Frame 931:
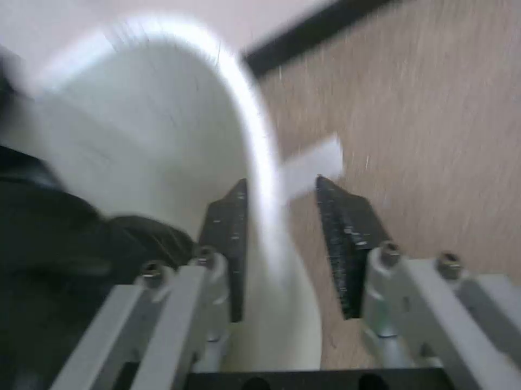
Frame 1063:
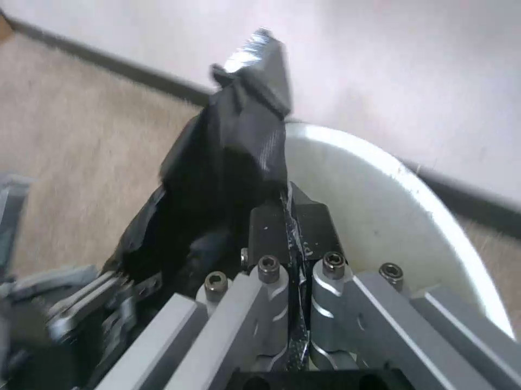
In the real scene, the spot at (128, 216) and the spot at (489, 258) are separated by 0.673 m, point to point.
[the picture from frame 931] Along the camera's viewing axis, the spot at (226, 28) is 0.429 m out.
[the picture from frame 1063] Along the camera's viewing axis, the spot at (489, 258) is 0.411 m out.
